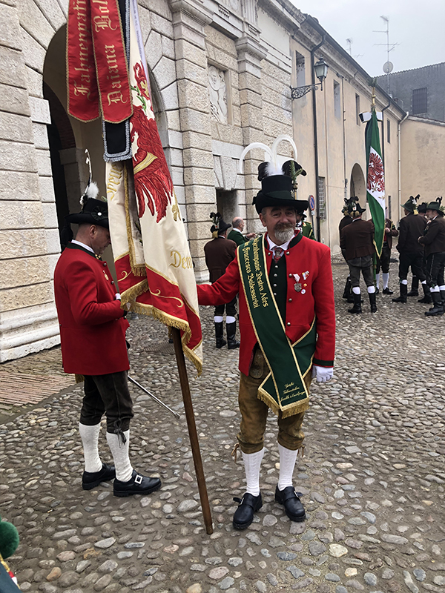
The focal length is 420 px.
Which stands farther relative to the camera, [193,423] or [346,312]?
[346,312]

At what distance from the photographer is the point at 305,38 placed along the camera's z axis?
1620 cm

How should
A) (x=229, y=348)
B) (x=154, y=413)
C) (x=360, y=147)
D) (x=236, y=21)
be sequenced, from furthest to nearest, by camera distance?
(x=360, y=147) > (x=236, y=21) > (x=229, y=348) > (x=154, y=413)

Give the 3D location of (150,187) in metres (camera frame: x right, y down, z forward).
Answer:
(-0.40, -0.60, 2.33)

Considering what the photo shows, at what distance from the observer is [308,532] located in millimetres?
2541

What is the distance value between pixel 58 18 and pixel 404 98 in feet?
122

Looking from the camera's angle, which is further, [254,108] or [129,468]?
[254,108]

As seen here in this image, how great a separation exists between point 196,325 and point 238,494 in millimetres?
1297

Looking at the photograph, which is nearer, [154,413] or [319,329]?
[319,329]

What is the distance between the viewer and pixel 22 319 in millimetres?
6109

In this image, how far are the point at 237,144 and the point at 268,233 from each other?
10005 mm

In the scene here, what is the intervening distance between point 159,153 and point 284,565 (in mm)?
2397

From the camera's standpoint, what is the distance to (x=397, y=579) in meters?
2.17

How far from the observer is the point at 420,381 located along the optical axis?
4.81 meters

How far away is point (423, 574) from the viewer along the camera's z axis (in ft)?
7.19

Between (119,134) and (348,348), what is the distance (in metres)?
4.87

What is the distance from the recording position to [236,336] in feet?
23.9

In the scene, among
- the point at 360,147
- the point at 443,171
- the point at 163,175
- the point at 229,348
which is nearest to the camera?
the point at 163,175

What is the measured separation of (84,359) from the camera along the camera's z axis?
2793mm

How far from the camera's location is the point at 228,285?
2834mm

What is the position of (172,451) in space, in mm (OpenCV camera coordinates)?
(-422, 1311, 3547)

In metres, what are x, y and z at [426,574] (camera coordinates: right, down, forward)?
(1.06, 1.45, 2.19)

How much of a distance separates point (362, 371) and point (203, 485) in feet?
10.7
